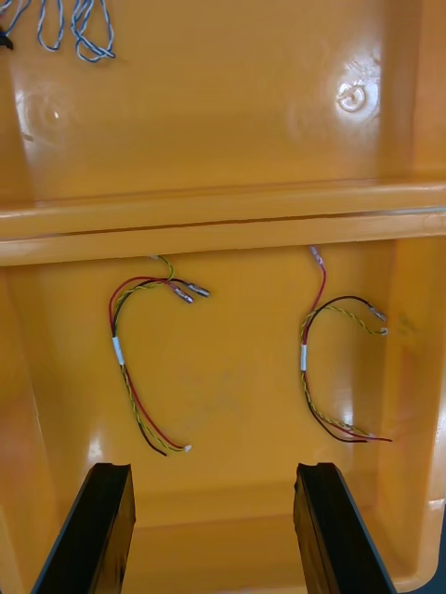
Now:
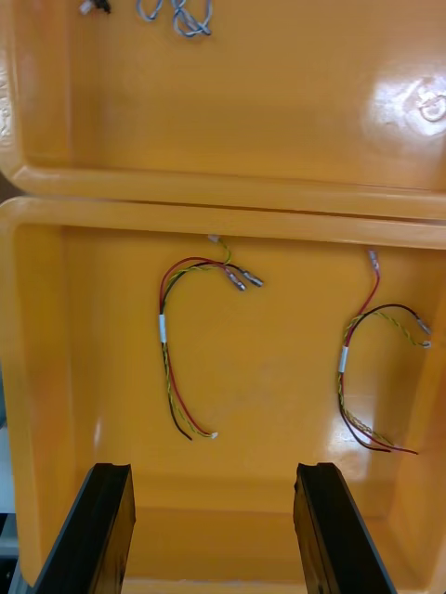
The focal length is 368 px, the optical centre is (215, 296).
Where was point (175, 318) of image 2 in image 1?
[129, 339]
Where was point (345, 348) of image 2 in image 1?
[303, 346]
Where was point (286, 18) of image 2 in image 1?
[189, 30]
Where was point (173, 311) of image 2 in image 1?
[126, 332]
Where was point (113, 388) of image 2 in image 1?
[80, 415]
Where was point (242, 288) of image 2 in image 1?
[189, 300]
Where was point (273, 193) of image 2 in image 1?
[189, 208]
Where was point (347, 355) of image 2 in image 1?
[307, 353]
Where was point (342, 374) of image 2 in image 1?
[304, 372]
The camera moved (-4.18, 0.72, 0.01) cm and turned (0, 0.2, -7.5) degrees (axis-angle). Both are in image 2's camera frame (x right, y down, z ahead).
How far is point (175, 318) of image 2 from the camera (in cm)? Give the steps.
In image 1: (129, 339)
Lens distortion: small
With the camera's turn undone = (129, 339) rotated by (0, -0.2, 7.5) degrees = (123, 327)
Parallax in x = 123 - 175 = -52 px
Pixels from centre = 123 - 215 = -92 px
Depth = (focal length * move right - pixels from centre * move ahead) / parallax = (368 * (-4.18) - (-92) * 0.01) / (-52) = (-1538.24 - (-0.92)) / (-52) = -1537.32 / (-52) = 29.6 cm
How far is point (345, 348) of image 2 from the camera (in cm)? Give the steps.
In image 1: (303, 346)
Lens distortion: small
With the camera's turn undone = (303, 346) rotated by (0, -0.2, 7.5) degrees = (294, 357)
Parallax in x = 294 - 345 = -51 px
Pixels from centre = 294 - 215 = 79 px
Depth = (focal length * move right - pixels from centre * move ahead) / parallax = (368 * (-4.18) - 79 * 0.01) / (-51) = (-1538.24 - 0.79) / (-51) = -1539.03 / (-51) = 30.2 cm
